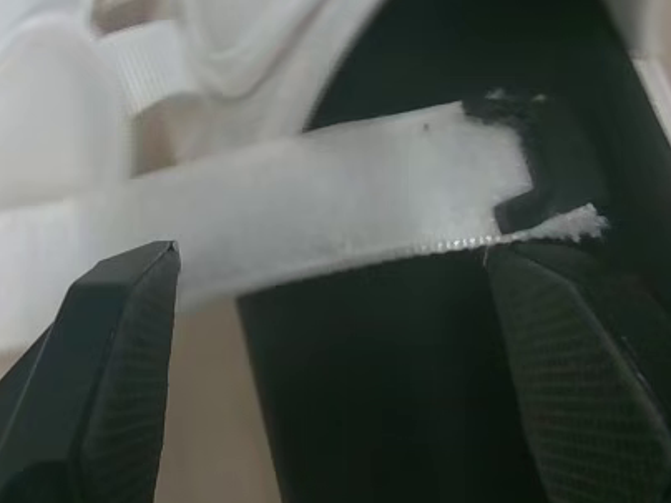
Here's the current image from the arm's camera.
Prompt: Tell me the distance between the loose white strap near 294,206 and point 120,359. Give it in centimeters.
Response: ~4.5 cm.

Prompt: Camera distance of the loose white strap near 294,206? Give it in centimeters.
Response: ~10.5 cm.

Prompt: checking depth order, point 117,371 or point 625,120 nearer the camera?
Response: Point 117,371.

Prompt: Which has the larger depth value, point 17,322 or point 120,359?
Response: Point 17,322.

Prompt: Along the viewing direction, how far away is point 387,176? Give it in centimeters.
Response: ~10.3 cm.

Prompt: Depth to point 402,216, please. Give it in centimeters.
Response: ~10.1 cm.

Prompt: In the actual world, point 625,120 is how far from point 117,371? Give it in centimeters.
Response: ~8.4 cm.

